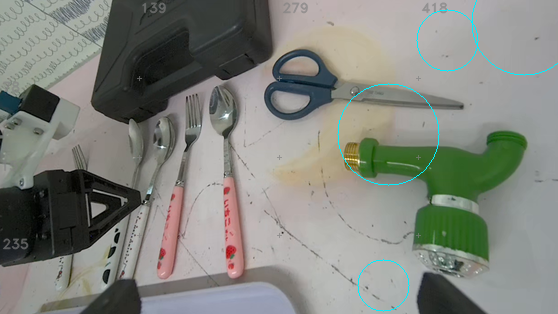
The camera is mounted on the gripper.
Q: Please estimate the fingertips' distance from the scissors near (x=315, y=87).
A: 20.3 centimetres
